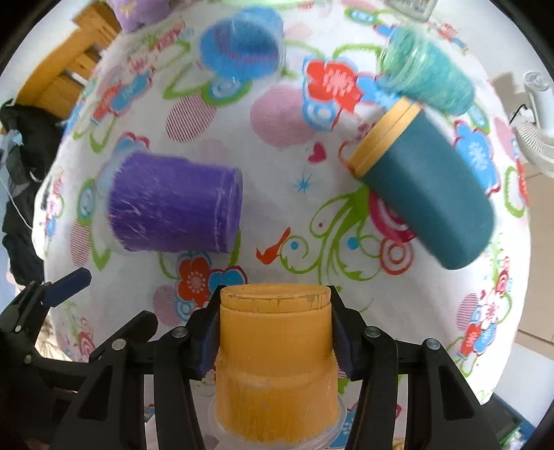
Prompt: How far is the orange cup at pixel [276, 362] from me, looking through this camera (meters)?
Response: 0.070

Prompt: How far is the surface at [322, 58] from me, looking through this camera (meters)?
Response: 0.152

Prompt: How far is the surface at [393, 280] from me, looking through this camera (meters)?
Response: 0.140

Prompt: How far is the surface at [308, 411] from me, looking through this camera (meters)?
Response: 0.065

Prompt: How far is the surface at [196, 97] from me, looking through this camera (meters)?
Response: 0.164

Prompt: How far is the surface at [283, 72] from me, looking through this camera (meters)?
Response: 0.155

